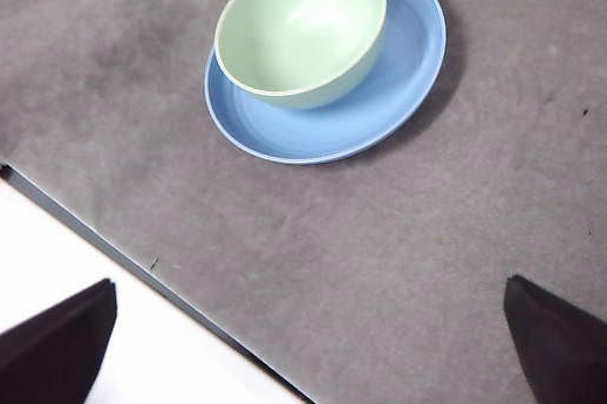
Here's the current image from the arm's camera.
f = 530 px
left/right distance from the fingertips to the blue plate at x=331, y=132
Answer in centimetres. right: 1.5 centimetres
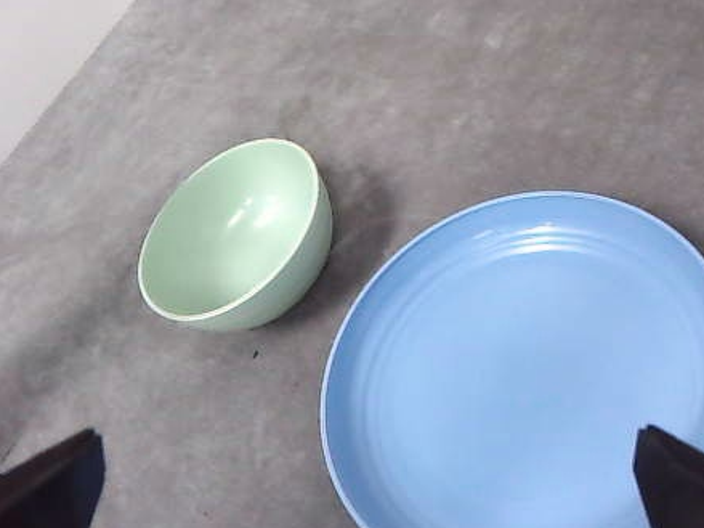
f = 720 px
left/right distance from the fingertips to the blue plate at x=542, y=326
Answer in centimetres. right: 8.6 centimetres
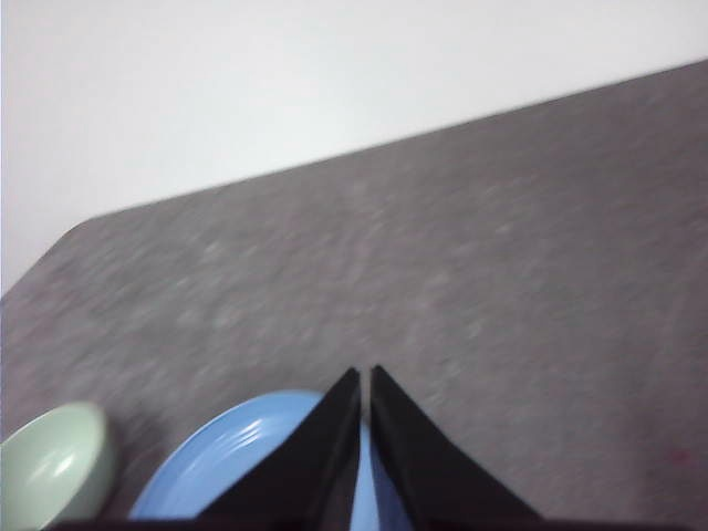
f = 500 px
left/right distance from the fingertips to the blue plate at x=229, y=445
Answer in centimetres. left: 10.9 centimetres
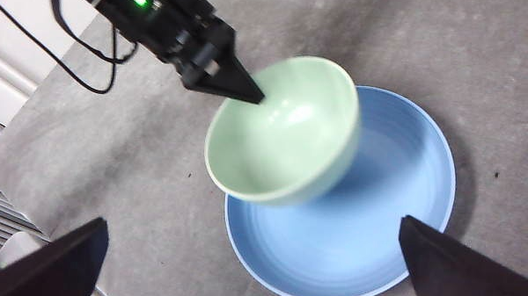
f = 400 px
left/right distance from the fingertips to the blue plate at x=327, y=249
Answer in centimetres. right: 6.0 centimetres
